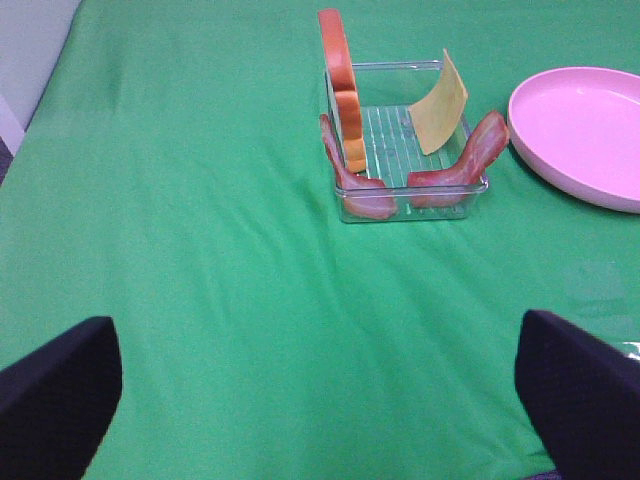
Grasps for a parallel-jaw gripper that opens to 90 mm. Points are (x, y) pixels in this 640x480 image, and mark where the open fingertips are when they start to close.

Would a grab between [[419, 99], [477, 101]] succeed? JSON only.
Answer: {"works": true}

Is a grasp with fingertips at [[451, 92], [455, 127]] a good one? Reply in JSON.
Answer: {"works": false, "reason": "finger_hits_object"}

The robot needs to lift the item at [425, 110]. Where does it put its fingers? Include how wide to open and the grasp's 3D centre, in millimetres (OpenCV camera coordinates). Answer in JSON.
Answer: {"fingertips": [[428, 76], [468, 126]], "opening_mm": 88, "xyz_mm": [134, -122, 511]}

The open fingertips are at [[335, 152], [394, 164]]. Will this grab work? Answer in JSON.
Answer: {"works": false, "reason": "too_narrow"}

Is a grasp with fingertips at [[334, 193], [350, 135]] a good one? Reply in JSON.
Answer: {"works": false, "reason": "slips"}

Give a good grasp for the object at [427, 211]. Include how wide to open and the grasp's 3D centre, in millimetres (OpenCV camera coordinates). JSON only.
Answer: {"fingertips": [[415, 169], [417, 229]], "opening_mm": 76, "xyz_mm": [92, -19, 463]}

